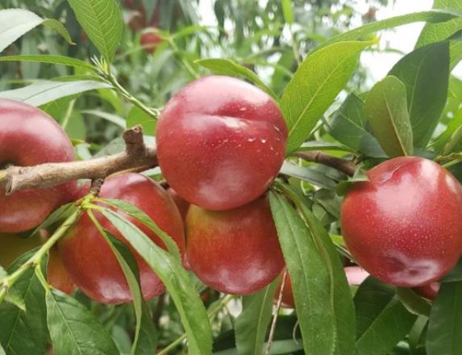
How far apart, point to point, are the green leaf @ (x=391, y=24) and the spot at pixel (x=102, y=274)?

Roughly 20 centimetres

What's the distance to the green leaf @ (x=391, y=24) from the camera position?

Roughly 47 centimetres

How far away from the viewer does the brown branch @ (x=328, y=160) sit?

Roughly 49 centimetres

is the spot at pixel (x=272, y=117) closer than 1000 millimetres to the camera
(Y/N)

Y

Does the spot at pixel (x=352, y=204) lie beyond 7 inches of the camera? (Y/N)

Y

